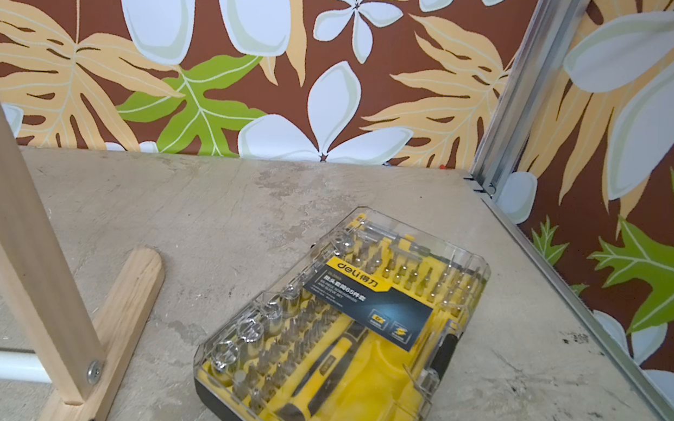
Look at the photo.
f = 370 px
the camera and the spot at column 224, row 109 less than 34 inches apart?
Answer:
yep
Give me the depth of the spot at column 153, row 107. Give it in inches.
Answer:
The camera is 17.2 inches from the spot at column 153, row 107.
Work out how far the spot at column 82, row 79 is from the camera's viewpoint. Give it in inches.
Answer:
Roughly 16.0 inches from the viewpoint.
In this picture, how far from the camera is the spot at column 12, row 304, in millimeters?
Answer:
126 millimeters, roughly.
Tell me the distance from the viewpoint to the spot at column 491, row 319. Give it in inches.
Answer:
11.6 inches, roughly.
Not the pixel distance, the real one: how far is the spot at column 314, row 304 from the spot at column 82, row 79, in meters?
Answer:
Best guess: 0.402 meters.
